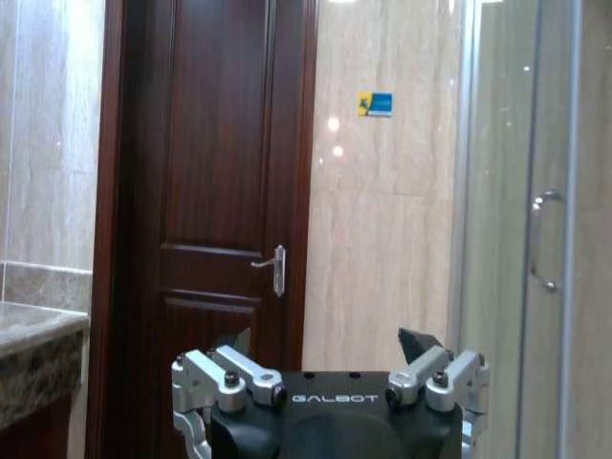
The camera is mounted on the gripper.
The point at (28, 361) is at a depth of 910 mm.
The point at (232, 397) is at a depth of 121 mm.
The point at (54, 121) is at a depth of 1169 mm.
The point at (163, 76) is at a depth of 1218 mm.
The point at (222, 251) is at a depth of 1181 mm.
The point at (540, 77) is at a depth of 658 mm.
